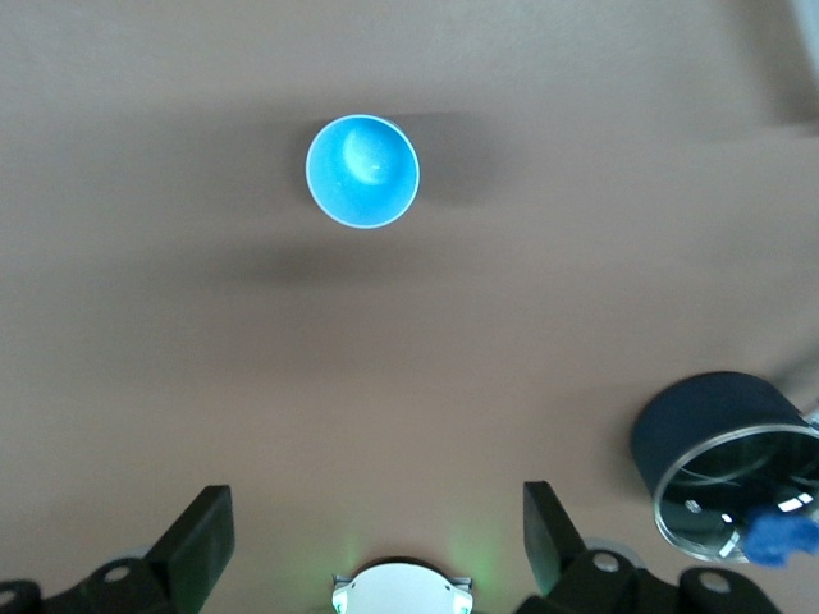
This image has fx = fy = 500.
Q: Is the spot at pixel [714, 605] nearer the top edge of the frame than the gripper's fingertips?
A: nope
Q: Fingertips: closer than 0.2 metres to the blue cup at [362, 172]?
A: nope
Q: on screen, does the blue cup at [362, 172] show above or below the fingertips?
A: above
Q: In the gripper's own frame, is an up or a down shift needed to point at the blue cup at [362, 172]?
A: up
